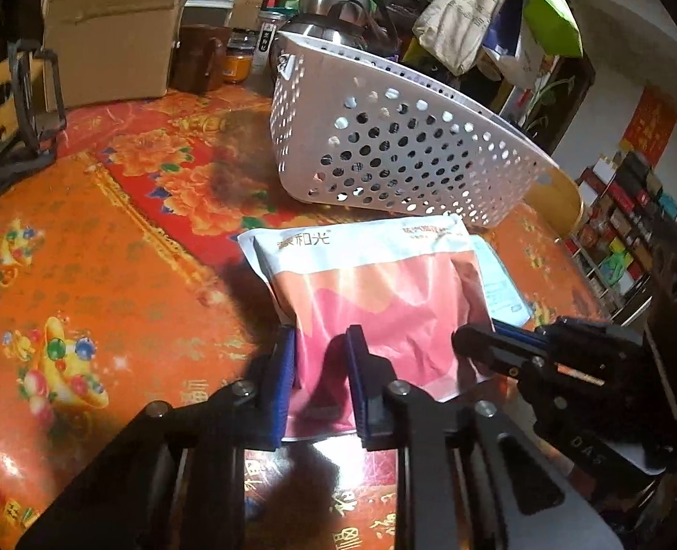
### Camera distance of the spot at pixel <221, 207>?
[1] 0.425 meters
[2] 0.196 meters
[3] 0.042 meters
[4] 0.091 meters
2

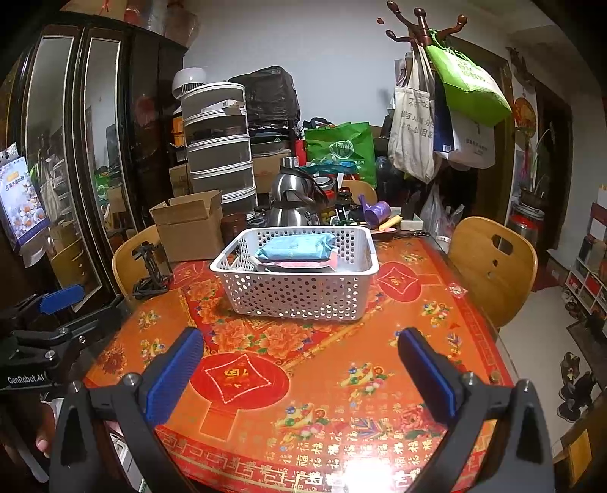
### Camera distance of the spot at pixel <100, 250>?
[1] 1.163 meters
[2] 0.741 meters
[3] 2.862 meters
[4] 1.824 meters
2

